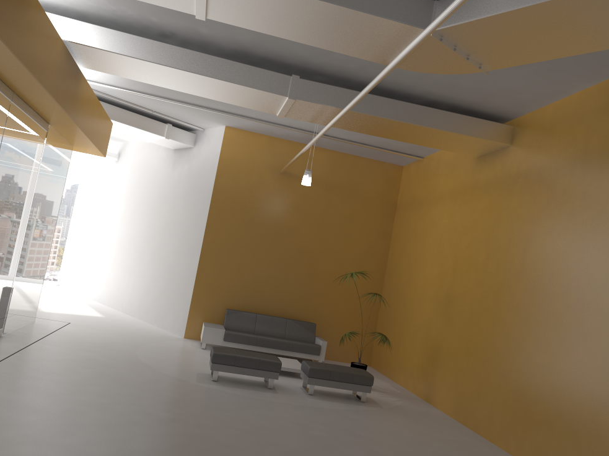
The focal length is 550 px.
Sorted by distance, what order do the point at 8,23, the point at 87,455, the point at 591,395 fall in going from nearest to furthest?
1. the point at 87,455
2. the point at 8,23
3. the point at 591,395

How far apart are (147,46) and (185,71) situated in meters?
0.56

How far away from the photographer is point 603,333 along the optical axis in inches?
220

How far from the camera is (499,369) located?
7.25 meters

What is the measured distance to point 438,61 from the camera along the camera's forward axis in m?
5.67

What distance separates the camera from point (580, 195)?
6333 mm

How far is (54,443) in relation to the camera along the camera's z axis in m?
4.44

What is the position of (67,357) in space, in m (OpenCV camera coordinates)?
(-3.28, 1.79, 7.60)

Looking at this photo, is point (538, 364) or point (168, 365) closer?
point (538, 364)

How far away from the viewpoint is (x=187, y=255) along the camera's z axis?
11745mm

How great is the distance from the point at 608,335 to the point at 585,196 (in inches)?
63.9

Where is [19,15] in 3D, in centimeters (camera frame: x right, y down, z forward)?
(-272, -202, 523)

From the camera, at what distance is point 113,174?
618 inches

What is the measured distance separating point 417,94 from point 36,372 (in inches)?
241

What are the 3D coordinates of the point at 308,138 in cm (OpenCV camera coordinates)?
(9, -186, 1138)

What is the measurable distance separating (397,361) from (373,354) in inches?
54.7

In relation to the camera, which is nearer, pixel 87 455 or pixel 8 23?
pixel 87 455

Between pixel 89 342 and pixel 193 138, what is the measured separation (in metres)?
5.31

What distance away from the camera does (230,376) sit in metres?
8.28

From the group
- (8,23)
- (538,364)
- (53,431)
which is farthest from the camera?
(538,364)

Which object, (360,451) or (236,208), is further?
(236,208)

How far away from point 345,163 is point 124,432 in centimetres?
820

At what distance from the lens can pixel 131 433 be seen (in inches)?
197
